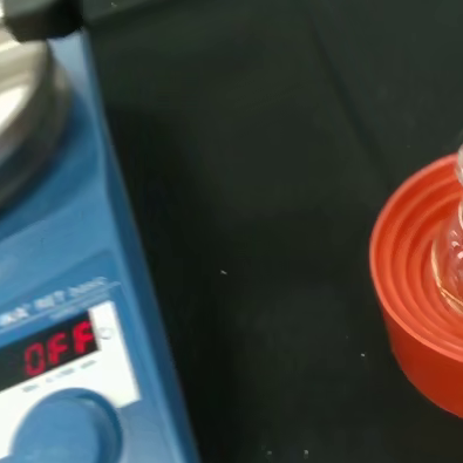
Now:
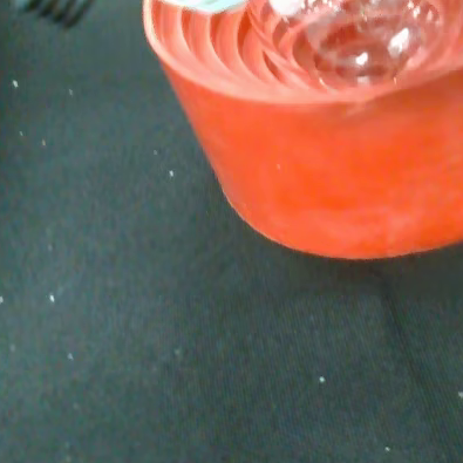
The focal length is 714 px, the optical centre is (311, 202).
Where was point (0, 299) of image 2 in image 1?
[271, 454]
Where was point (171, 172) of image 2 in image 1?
[363, 354]
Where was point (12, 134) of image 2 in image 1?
[235, 318]
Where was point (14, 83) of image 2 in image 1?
[223, 272]
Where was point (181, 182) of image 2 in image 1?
[371, 361]
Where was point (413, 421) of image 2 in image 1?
out of view
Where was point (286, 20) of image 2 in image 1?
[458, 281]
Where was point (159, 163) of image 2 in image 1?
[352, 347]
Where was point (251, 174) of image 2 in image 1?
[447, 385]
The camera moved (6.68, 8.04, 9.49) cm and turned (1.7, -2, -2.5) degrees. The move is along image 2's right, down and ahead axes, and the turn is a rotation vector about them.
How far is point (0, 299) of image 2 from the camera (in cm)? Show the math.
Same point in image 1: (271, 454)
Lens distortion: small
With the camera's turn undone = (271, 454) rotated by (-1.7, 2, 2.5) degrees = (284, 476)
Shift in x = 284 - 0 = 284 px
Pixels from centre = 284 - 311 = -27 px
Depth = (focal length * move right - pixels from centre * move ahead) / shift = (714 * 6.68 - (-27) * 9.49) / 284 = (4769.52 - (-256.23)) / 284 = 5025.75 / 284 = 17.7 cm
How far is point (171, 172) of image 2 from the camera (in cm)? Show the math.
Same point in image 1: (363, 354)
Lens distortion: small
With the camera's turn undone = (363, 354) rotated by (-1.7, 2, 2.5) degrees = (381, 379)
Shift in x = 381 - 171 = 210 px
Pixels from centre = 381 - 311 = 70 px
Depth = (focal length * move right - pixels from centre * move ahead) / shift = (714 * 6.68 - 70 * 9.49) / 210 = (4769.52 - 664.3) / 210 = 4105.22 / 210 = 19.5 cm
